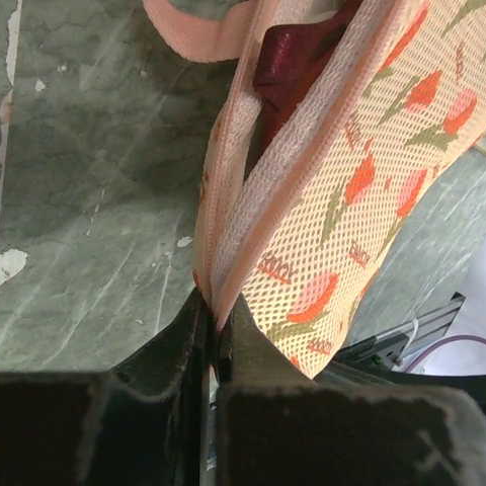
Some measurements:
Operator: Vertically in the image, from the dark red bra at pixel 293,71 to the laundry bag at pixel 338,172: up or down?
Robot: Down.
Operator: Can you tell me which way the gripper should slide sideways to line up with the laundry bag at pixel 338,172?
Robot: Right.
Operator: Which horizontal way, in image terms, does the dark red bra at pixel 293,71 need to be moved to align with the gripper?
Robot: Left.
